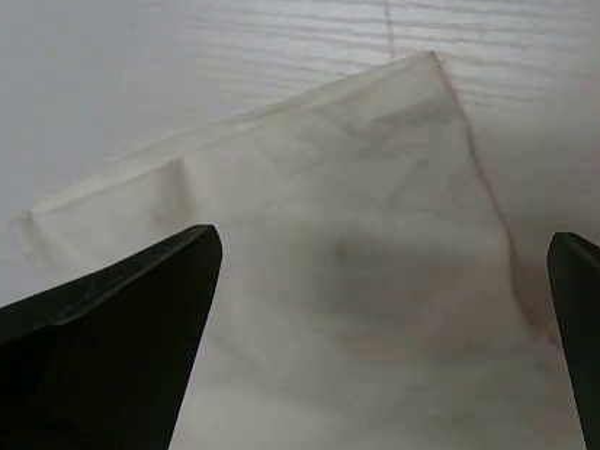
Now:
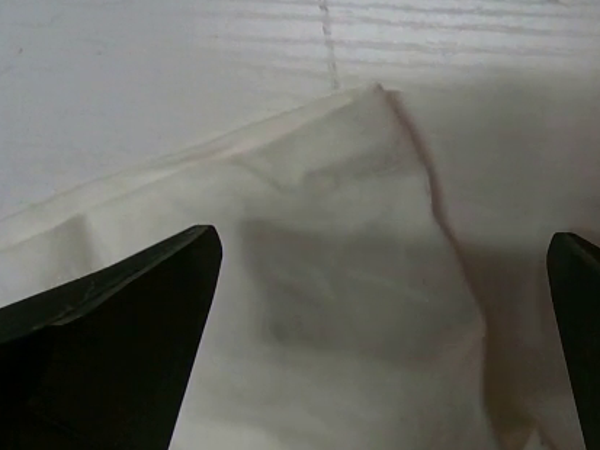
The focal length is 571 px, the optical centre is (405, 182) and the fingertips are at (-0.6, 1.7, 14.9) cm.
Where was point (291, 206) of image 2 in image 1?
[358, 146]
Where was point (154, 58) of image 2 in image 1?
[247, 32]
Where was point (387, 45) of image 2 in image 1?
[434, 25]
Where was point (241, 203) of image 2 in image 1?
[317, 146]
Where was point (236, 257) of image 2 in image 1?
[309, 190]
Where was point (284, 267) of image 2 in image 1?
[349, 194]
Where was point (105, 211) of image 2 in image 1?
[201, 155]
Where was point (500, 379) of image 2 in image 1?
[518, 286]
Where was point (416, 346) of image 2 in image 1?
[453, 258]
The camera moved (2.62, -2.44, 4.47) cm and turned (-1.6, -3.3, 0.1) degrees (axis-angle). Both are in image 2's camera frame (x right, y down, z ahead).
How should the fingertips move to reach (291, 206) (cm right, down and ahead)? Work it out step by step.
Match in image 1: (358, 146)
Lens distortion: small
Without the rotation = (358, 146) rotated by (1.6, 3.3, -0.1) degrees = (391, 130)
Parallax in x = 391 − 291 = 100 px
Pixels from centre = 391 − 405 = -14 px
Depth = (focal length × move right − pixels from centre × move ahead) / parallax = (571 × 2.62 − (-14) × 4.47) / 100 = (1496.02 − (-62.58)) / 100 = 1558.6 / 100 = 15.6 cm
Right of the camera = (x − centre x) × depth / focal length = (291 − 405) × 15.6 / 571 = -3.1 cm
Down from the camera = (y − centre y) × depth / focal length = (206 − 182) × 15.6 / 571 = 0.7 cm
Offset = (right, down, depth) − fingertips = (-3.1, 0.7, 15.6) − (-0.6, 1.7, 14.9) = (-2.5, -1.0, 0.7) cm
Between the fingers? maybe
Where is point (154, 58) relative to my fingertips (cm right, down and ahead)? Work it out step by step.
Match in image 1: (247, 32)
Lens distortion: small
Without the rotation = (247, 32) rotated by (1.6, 3.3, -0.1) degrees = (281, 17)
Parallax in x = 281 − 154 = 127 px
Pixels from centre = 281 − 405 = -124 px
Depth = (focal length × move right − pixels from centre × move ahead) / parallax = (571 × 2.62 − (-124) × 4.47) / 127 = (1496.02 − (-554.28)) / 127 = 2050.3 / 127 = 16.1 cm
Right of the camera = (x − centre x) × depth / focal length = (154 − 405) × 16.1 / 571 = -7.1 cm
Down from the camera = (y − centre y) × depth / focal length = (58 − 182) × 16.1 / 571 = -3.5 cm
Offset = (right, down, depth) − fingertips = (-7.1, -3.5, 16.1) − (-0.6, 1.7, 14.9) = (-6.5, -5.2, 1.2) cm
Between the fingers? no
